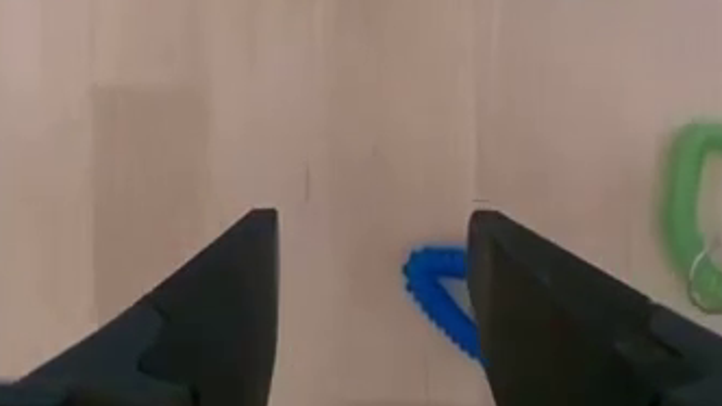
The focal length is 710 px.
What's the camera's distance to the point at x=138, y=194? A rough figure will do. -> 25 centimeters
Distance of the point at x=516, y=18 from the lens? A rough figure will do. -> 24 centimeters
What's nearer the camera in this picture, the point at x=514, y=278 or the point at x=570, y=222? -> the point at x=514, y=278
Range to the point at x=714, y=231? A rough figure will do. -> 23 centimeters
